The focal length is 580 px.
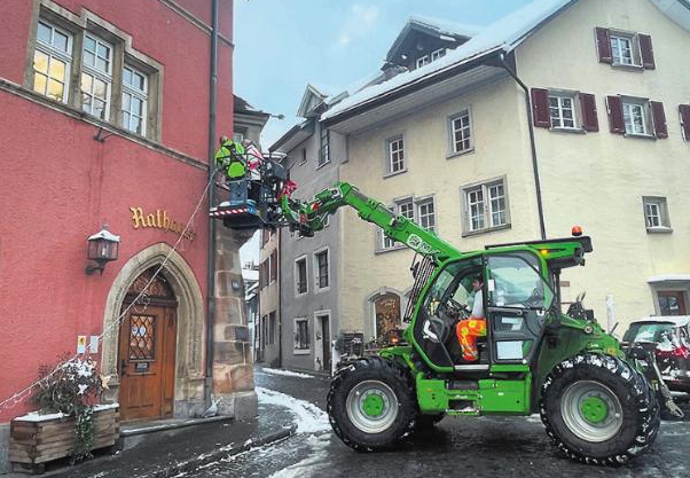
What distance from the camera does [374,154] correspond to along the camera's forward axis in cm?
2036

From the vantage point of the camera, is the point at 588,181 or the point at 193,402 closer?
the point at 193,402

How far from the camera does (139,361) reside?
9.30m

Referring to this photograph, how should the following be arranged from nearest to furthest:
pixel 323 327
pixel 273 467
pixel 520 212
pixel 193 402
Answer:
pixel 273 467 → pixel 193 402 → pixel 520 212 → pixel 323 327

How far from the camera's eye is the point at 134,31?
374 inches

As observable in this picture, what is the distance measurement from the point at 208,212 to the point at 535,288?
5.97m

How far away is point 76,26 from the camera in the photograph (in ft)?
27.9

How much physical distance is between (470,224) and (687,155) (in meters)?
6.85

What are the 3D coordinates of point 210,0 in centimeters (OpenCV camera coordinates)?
(-264, -467, 1125)

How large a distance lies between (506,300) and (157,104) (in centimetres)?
664

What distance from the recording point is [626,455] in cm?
594

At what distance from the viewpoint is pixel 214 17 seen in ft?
36.6

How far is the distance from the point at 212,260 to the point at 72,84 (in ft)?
12.0

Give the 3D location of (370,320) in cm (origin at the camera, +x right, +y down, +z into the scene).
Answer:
(87, 273, 1962)

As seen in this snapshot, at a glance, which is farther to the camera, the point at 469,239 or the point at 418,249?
the point at 469,239

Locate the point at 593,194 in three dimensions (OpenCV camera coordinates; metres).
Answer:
(6.98, -1.26, 16.37)

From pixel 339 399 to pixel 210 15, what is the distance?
7875mm

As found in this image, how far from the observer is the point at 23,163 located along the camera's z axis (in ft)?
24.1

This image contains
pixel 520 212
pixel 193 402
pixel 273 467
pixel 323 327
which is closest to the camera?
pixel 273 467

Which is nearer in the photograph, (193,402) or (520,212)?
(193,402)

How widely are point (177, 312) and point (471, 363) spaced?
530 cm

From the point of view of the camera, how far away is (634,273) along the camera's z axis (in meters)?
16.0

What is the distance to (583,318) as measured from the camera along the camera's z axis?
7.74 metres
